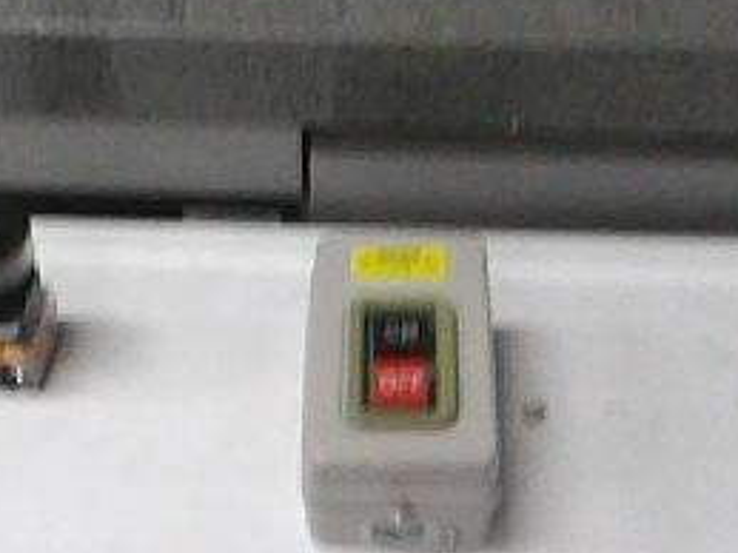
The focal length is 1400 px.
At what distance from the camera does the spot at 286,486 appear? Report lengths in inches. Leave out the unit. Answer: 17.8
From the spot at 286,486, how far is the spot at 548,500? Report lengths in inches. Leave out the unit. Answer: 3.3
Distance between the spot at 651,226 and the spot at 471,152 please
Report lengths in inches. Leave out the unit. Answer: 3.1
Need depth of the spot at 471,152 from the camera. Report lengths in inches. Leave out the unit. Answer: 20.4
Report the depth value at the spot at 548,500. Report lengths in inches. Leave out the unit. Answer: 17.7
